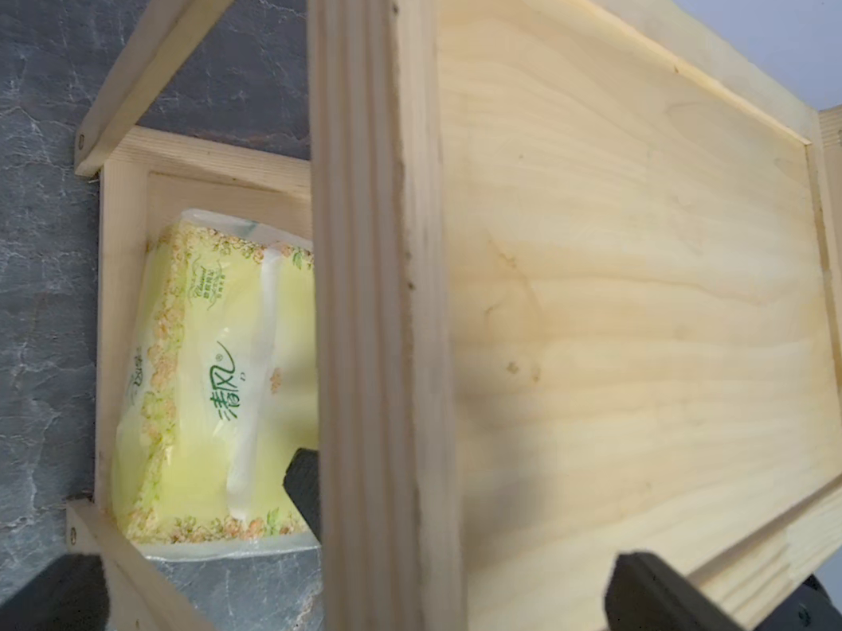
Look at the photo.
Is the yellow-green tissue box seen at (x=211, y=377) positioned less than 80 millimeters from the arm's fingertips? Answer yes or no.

No

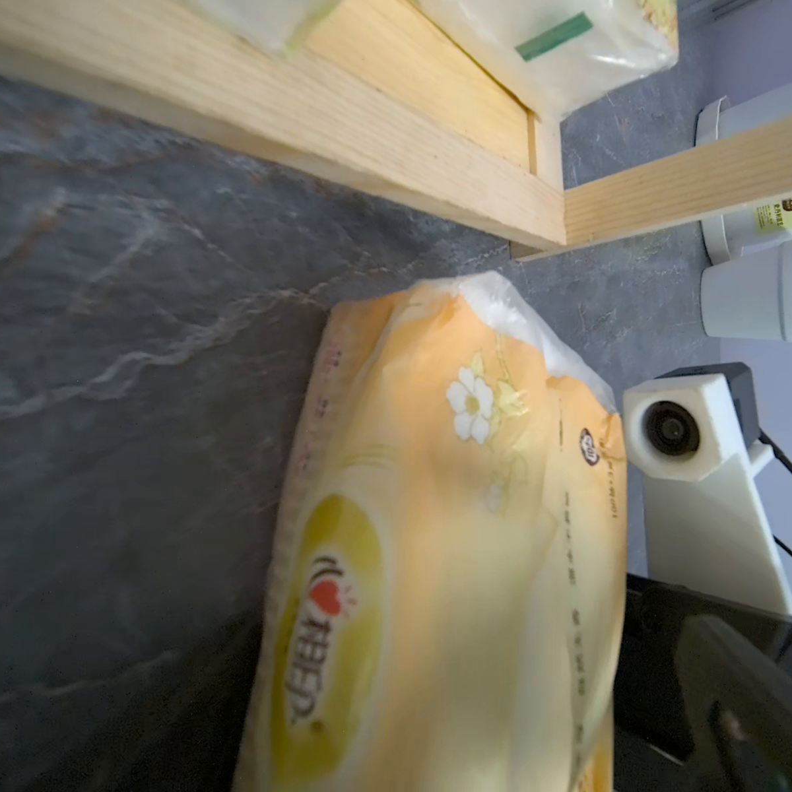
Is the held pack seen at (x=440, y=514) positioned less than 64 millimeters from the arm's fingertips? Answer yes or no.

Yes

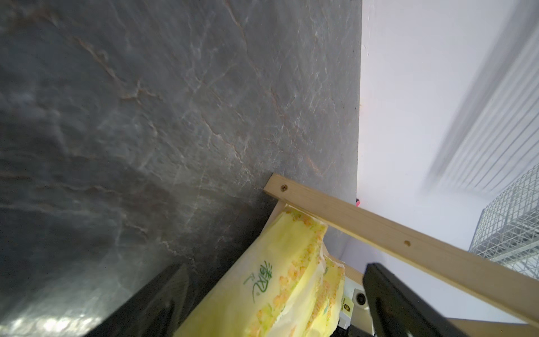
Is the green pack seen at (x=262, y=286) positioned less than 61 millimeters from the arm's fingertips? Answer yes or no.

Yes

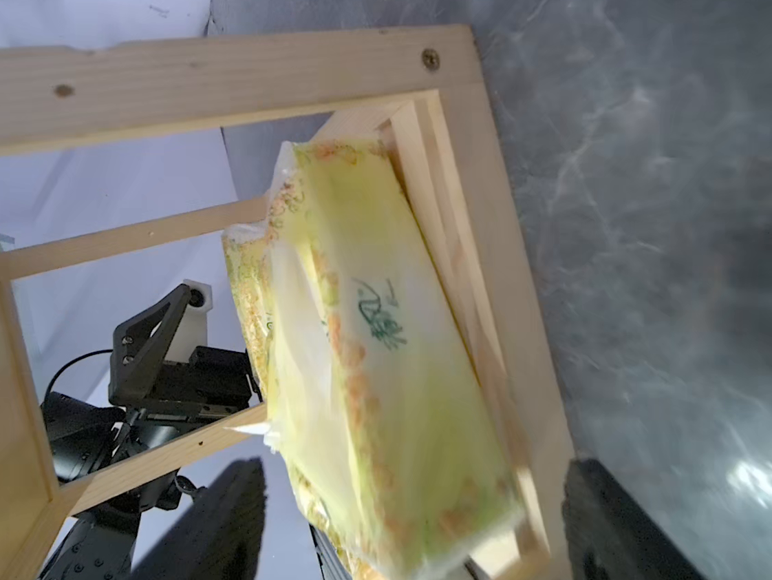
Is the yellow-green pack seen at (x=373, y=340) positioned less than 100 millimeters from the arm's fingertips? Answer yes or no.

Yes

